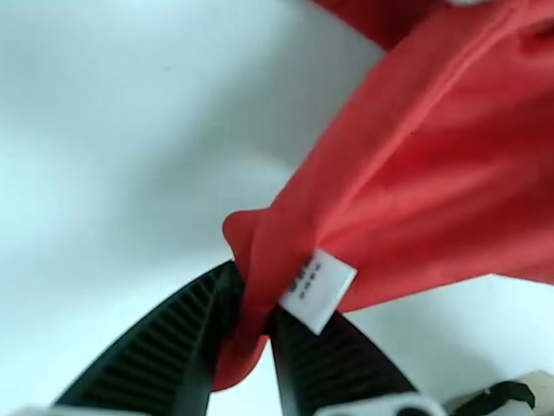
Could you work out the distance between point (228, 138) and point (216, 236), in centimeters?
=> 4.0 centimeters
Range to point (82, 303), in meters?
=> 0.187 meters
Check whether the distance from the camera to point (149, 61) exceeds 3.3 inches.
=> yes
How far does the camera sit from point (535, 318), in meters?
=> 0.200 meters
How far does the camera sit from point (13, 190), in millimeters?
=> 164 millimeters
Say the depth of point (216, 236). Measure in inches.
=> 6.9 inches
